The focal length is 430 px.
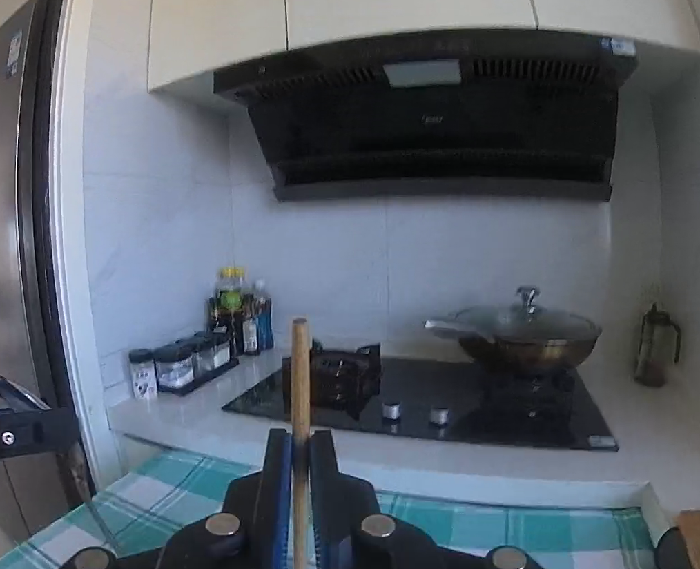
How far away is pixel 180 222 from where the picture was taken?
1.04m

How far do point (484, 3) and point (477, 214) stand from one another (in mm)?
558

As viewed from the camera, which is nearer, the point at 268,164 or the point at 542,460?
the point at 542,460

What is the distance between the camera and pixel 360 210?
1.17 metres

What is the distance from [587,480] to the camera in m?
0.51

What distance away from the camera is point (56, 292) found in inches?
27.06

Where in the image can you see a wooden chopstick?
[300, 389]

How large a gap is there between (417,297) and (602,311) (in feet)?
1.71

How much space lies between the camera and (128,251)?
0.86m

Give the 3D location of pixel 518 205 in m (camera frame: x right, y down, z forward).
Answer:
(0.444, -0.213, 1.045)

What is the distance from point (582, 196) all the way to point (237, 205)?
984mm

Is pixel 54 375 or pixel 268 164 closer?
pixel 54 375

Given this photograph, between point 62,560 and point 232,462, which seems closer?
point 62,560

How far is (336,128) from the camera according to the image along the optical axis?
3.214 feet

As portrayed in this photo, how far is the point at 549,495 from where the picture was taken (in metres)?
0.52

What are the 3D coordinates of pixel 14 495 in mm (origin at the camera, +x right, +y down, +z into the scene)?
(-1114, 690, 955)

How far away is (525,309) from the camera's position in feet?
2.66

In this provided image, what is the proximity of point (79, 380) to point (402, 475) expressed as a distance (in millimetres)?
645
